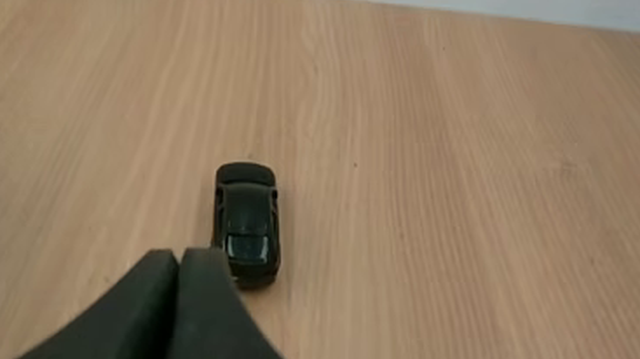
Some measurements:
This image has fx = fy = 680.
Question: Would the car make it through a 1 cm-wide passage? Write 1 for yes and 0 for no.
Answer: 0

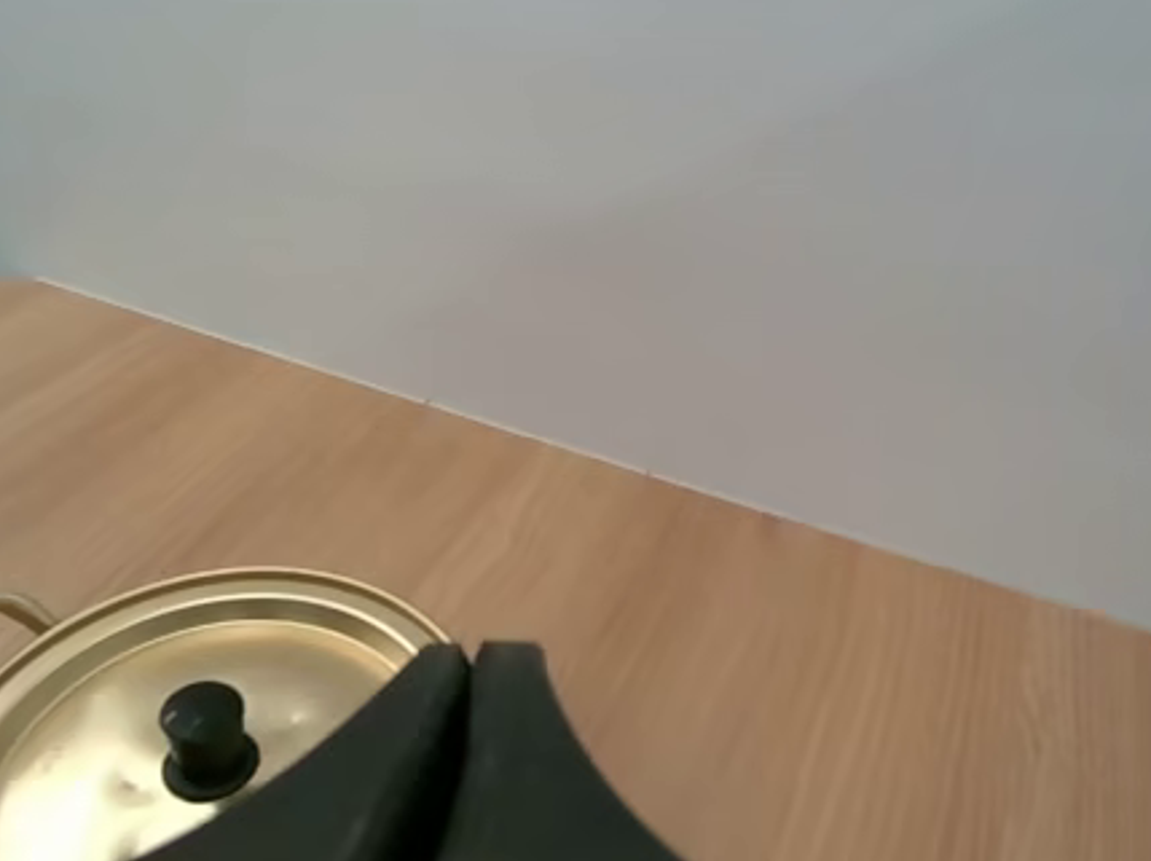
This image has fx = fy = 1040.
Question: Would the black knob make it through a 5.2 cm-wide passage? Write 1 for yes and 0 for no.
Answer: 1

